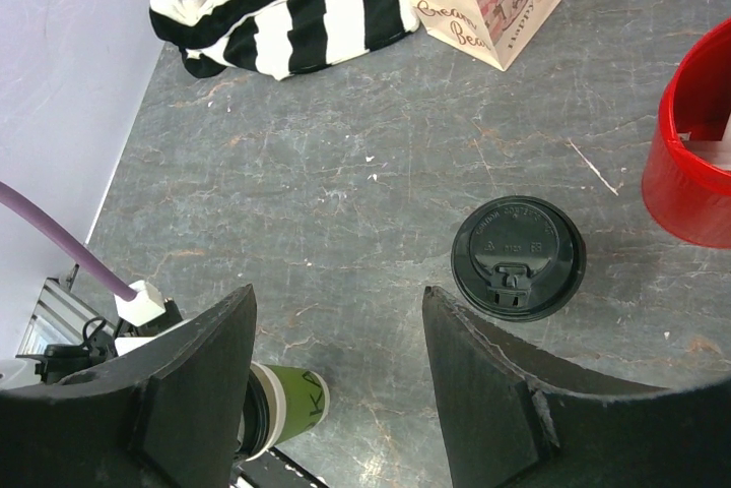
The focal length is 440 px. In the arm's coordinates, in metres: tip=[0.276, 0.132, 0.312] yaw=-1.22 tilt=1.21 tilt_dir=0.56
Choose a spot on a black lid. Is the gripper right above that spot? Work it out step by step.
Black lid: at (520, 259)
Where the gripper would land: (502, 339)
Gap right in the image ≈ 0.037 m
Gap up in the image ≈ 0.046 m
Image right, in the arm's axes = (cos(yaw), sin(yaw)) = (cos(-1.22), sin(-1.22)) = (0.344, -0.939)
Image up, in the arm's axes = (-sin(yaw), cos(yaw)) = (0.939, 0.344)
Move = gap right · image right + gap up · image up = 0.037 · (0.344, -0.939) + 0.046 · (0.939, 0.344) = (0.056, -0.019) m
Goal = tip + move = (0.276, 0.132) + (0.056, -0.019) = (0.332, 0.113) m
Distance to move = √(0.056² + (-0.019)²) = 0.059 m
Lined up (within 0.02 m)? 0.059 ≥ 0.02, so no
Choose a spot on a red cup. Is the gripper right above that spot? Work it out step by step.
Red cup: at (711, 205)
Where the gripper would land: (502, 339)
Gap right in the image ≈ 0.146 m
Gap up in the image ≈ 0.068 m
Image right, in the arm's axes = (cos(yaw), sin(yaw)) = (cos(-1.22), sin(-1.22)) = (0.344, -0.939)
Image up, in the arm's axes = (-sin(yaw), cos(yaw)) = (0.939, 0.344)
Move = gap right · image right + gap up · image up = 0.146 · (0.344, -0.939) + 0.068 · (0.939, 0.344) = (0.114, -0.114) m
Goal = tip + move = (0.276, 0.132) + (0.114, -0.114) = (0.390, 0.018) m
Distance to move = √(0.114² + (-0.114)²) = 0.161 m
Lined up (within 0.02 m)? 0.161 ≥ 0.02, so no
